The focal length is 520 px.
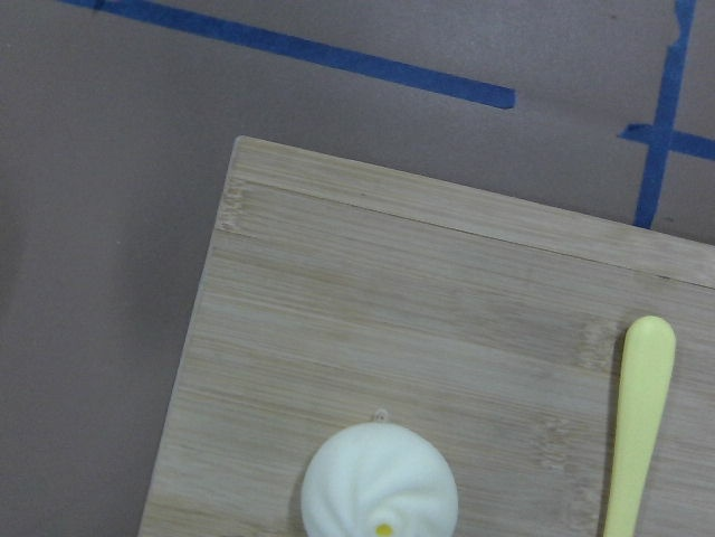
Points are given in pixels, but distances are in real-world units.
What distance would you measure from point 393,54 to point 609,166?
113 mm

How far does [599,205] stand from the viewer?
23.8 cm

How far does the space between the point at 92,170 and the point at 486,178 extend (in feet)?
0.581

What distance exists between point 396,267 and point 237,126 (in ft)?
0.315

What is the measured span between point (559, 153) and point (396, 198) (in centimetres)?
8.2

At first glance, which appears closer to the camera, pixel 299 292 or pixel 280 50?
pixel 299 292

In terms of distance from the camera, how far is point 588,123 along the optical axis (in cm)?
24.0

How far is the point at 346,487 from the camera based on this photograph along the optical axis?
18.3 cm

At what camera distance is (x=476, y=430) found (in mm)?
215

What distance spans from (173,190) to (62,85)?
69 millimetres

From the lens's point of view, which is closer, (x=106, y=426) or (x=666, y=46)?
(x=106, y=426)

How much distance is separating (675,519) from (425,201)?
0.555ft

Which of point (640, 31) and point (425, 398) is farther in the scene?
point (640, 31)

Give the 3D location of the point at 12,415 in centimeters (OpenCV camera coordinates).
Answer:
(-14.9, 6.4, 22.2)

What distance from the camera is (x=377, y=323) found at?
0.217 meters

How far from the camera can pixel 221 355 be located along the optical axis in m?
0.213

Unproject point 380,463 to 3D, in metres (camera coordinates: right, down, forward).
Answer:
(0.008, 0.071, 0.186)

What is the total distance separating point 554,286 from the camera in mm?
221

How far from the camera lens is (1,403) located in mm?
222

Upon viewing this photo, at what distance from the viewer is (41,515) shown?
22.0cm

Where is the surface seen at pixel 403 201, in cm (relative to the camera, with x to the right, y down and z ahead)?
(1.9, -2.8, 22.1)
